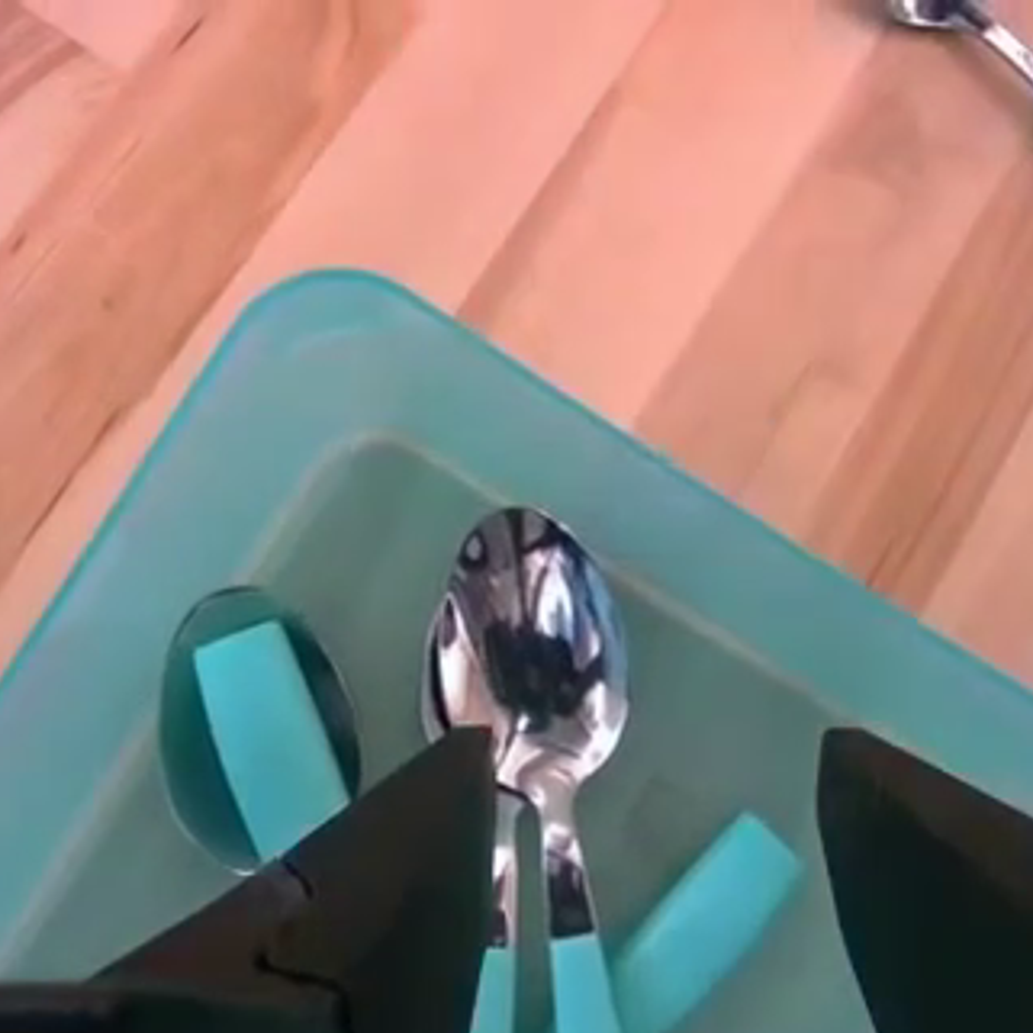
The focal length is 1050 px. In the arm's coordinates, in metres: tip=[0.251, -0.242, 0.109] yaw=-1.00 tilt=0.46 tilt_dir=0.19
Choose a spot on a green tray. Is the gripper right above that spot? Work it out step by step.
Green tray: at (172, 580)
Spot straight below the gripper: (546, 730)
Error right in the image ≈ -0.072 m
Error up in the image ≈ 0.029 m
Image right, in the arm's axes = (cos(yaw), sin(yaw)) = (cos(-1.00), sin(-1.00)) = (0.540, -0.841)
Image up, in the arm's axes = (-sin(yaw), cos(yaw)) = (0.841, 0.540)
Move = error right × image right + error up × image up = -0.072 × (0.540, -0.841) + 0.029 × (0.841, 0.540) = (-0.014, 0.076) m
New position = tip + move = (0.251, -0.242) + (-0.014, 0.076) = (0.237, -0.166) m
Length of the move = √((-0.014)² + 0.076²) = 0.077 m
Lined up (within 0.02 m)? 0.077 ≥ 0.02, so no
